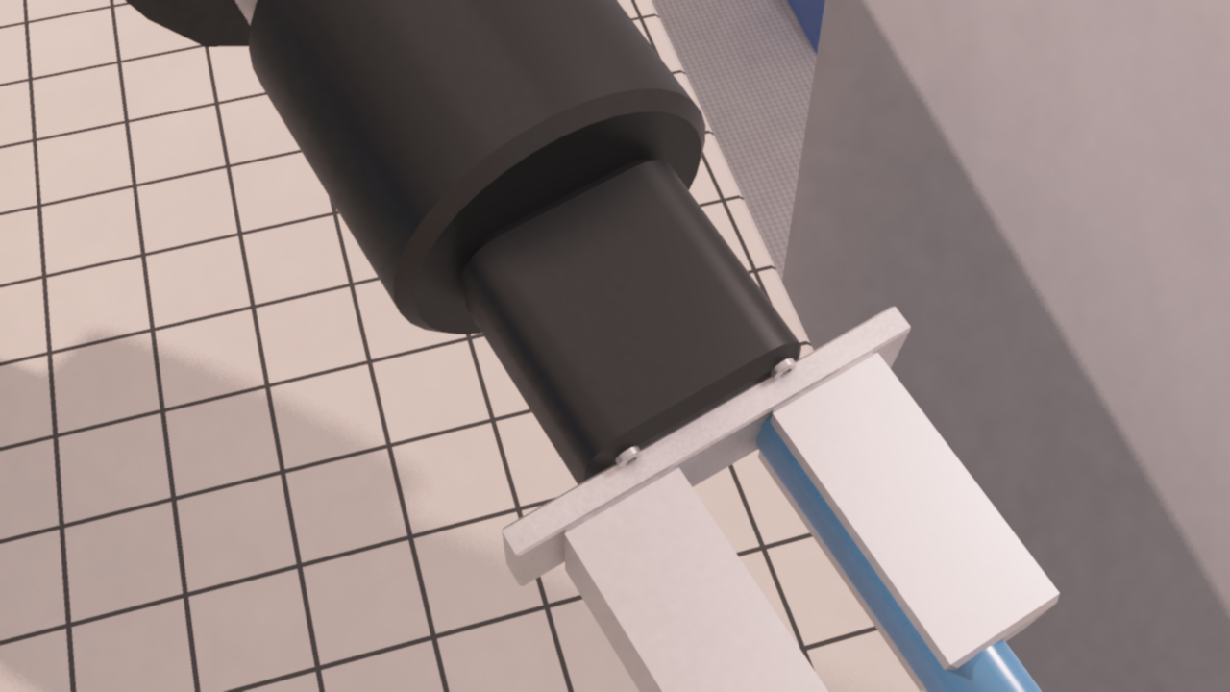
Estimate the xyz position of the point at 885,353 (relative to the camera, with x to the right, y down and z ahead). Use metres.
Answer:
(0.052, 0.001, 0.268)

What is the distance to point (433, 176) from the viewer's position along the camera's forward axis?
0.833 feet

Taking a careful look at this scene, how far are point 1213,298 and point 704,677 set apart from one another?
49.8 centimetres

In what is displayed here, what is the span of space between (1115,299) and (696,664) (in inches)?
22.21

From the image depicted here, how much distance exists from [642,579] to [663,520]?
0.45 inches

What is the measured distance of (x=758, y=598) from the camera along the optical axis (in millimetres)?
240

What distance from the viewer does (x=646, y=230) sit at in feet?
0.873

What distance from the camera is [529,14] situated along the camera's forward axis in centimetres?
26.1

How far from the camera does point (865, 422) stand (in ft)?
0.835

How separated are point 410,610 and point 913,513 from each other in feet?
0.832

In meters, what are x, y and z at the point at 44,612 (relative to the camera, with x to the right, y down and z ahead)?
(-0.190, 0.089, 0.462)

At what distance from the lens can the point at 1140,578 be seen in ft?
2.553

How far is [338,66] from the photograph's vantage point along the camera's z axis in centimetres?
26.7

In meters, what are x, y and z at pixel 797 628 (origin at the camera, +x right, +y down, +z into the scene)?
(0.060, 0.093, 0.458)

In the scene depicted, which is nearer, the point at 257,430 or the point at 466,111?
the point at 466,111

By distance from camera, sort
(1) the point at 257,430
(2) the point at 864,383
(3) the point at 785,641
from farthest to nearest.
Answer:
1. (1) the point at 257,430
2. (2) the point at 864,383
3. (3) the point at 785,641

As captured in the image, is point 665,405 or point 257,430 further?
point 257,430

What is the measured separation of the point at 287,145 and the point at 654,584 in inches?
15.56

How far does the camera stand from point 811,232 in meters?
1.195

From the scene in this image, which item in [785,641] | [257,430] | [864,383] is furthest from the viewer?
[257,430]

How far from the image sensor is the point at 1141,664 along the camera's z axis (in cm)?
80.1

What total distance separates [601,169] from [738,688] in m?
0.102
